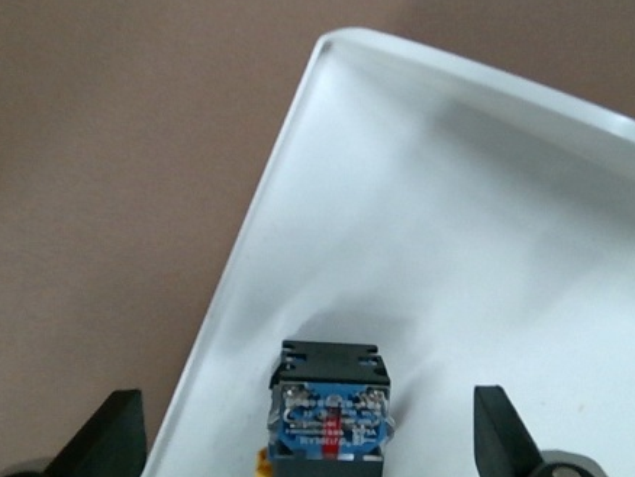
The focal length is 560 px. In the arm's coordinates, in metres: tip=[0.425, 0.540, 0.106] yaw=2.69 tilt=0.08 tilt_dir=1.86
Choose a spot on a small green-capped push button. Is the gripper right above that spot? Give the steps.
Small green-capped push button: at (329, 432)
Where the gripper would land: (308, 397)
Gap right in the picture ~ 0.006 m
Gap up in the picture ~ -0.007 m
Picture right, in the arm's axes = (cos(yaw), sin(yaw)) = (cos(2.69), sin(2.69)) = (-0.900, 0.436)
Picture up, in the arm's axes = (-sin(yaw), cos(yaw)) = (-0.436, -0.900)
Move = gap right * picture right + gap up * picture up = 0.006 * (-0.900, 0.436) + (-0.007) * (-0.436, -0.900) = (-0.002, 0.009) m
New position = tip + move = (0.425, 0.540) + (-0.002, 0.009) = (0.423, 0.549) m
Length of the move = sqrt((-0.002)**2 + 0.009**2) = 0.009 m
Lined up (within 0.02 m)? 0.009 < 0.02, so yes
